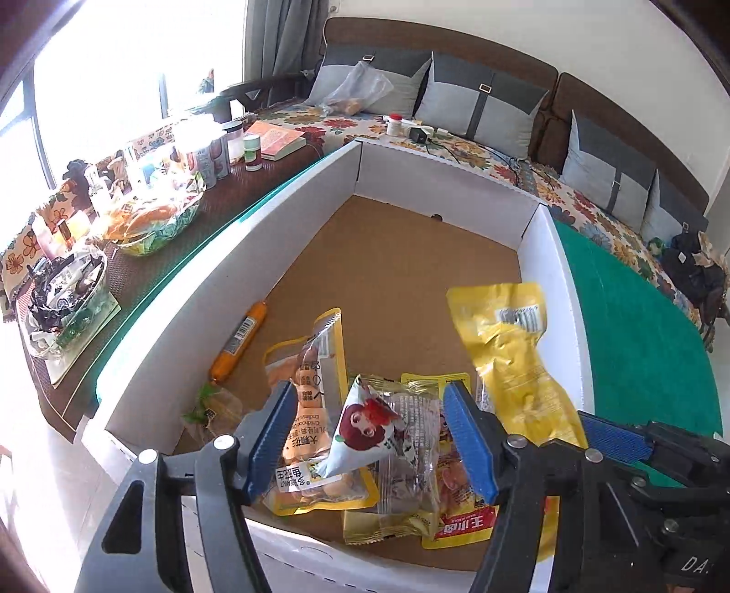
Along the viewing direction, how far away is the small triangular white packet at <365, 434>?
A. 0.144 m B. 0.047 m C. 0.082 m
A. 0.144 m
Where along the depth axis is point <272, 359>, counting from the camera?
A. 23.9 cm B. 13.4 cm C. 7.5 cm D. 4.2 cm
A. 23.9 cm
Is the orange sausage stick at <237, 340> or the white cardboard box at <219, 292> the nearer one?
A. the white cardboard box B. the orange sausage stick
A. the white cardboard box
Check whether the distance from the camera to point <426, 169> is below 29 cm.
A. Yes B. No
B. No
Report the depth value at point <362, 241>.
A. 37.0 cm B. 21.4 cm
A. 37.0 cm
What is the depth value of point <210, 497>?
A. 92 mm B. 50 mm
B. 50 mm
